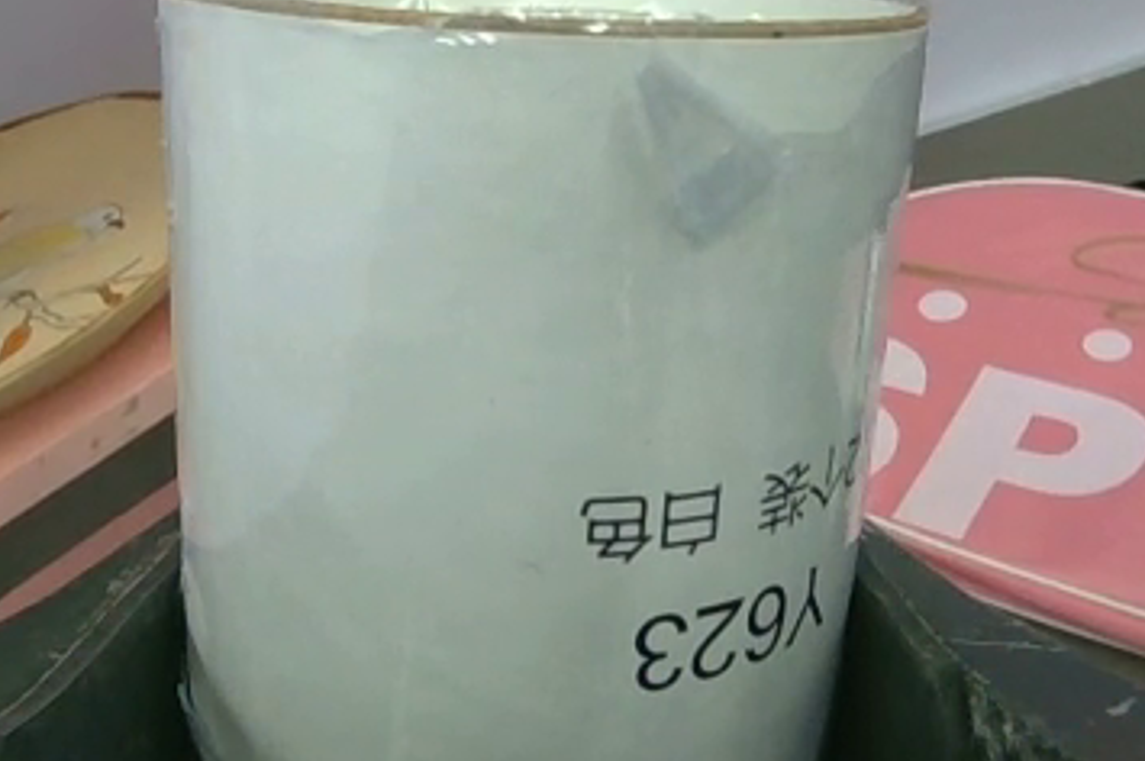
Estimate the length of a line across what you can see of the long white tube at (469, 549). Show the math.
Real span ≈ 5.5 cm
Endpoints: (182, 549), (856, 549)
Span in the image = 856 − 182 = 674 px
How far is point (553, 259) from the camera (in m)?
0.08
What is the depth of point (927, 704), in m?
0.10
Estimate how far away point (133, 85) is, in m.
0.68
